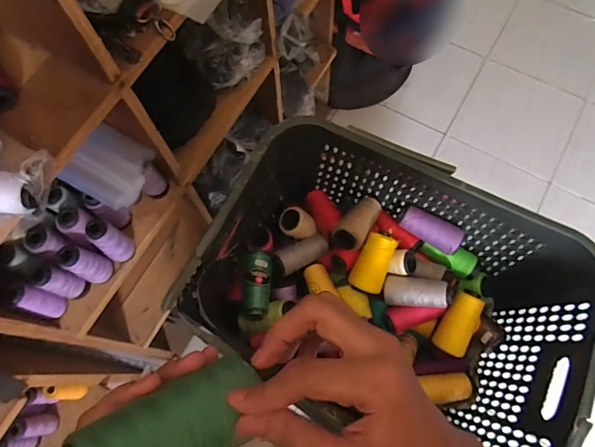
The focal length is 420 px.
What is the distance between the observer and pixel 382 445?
0.644ft

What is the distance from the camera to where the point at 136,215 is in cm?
77.2

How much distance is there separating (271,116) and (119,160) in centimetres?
47.7

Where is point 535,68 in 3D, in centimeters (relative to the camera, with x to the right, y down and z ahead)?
(90.0, -58.5, 158.7)

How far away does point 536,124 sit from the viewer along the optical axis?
1.480 metres

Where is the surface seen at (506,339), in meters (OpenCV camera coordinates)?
(0.370, 0.205, 0.745)

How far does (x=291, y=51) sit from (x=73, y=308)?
648 mm

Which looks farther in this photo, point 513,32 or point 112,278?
point 513,32

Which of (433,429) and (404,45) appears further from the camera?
(404,45)

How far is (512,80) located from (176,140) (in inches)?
49.80

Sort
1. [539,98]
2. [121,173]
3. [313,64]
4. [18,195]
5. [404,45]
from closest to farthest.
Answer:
[18,195] → [121,173] → [313,64] → [404,45] → [539,98]

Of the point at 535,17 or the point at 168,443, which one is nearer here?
the point at 168,443

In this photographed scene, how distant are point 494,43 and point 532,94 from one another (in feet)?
0.865

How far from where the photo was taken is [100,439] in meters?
0.176

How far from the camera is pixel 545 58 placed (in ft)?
5.169

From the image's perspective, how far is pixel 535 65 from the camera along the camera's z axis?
1585 millimetres

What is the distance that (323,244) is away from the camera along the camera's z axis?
0.779 metres

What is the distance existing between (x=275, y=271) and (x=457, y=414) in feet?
1.370

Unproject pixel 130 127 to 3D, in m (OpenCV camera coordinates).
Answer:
(-0.264, -0.152, 0.665)

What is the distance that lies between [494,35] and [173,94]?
137.2 centimetres

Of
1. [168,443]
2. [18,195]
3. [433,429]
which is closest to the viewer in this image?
[168,443]

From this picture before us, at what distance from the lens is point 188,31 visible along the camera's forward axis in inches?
28.56

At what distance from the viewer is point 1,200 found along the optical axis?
434 millimetres
